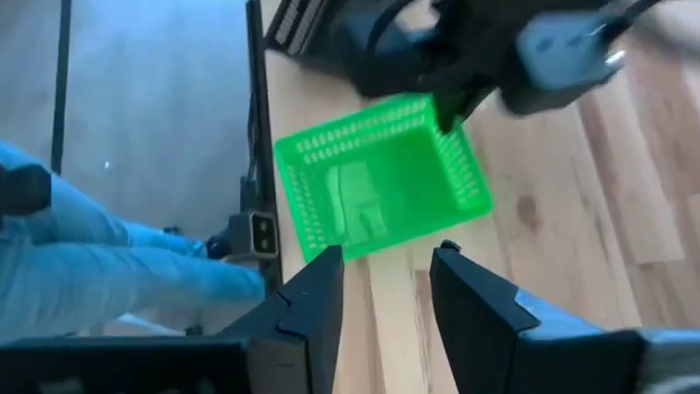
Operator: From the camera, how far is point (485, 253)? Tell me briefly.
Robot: The camera is 333 millimeters from point (485, 253).
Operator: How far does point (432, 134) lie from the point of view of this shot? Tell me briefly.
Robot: It's roughly 366 millimeters from the lens.
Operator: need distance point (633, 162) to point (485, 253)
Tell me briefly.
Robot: I'd say 150 millimeters.
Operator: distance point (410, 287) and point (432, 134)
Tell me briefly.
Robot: ~153 millimeters
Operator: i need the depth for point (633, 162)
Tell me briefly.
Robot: About 314 millimeters.
